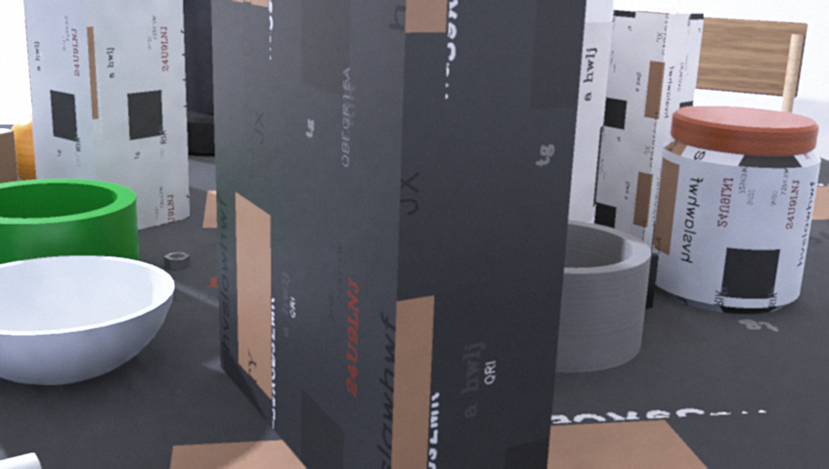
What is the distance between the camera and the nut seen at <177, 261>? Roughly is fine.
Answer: 0.55 m
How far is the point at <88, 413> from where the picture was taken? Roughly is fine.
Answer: 0.38 m
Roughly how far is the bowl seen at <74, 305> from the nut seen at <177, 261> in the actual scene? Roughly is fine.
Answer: 0.10 m
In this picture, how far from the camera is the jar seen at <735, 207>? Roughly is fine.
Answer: 0.50 m
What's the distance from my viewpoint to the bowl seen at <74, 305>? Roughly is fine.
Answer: 0.46 m
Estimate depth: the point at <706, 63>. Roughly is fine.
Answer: 2.49 m
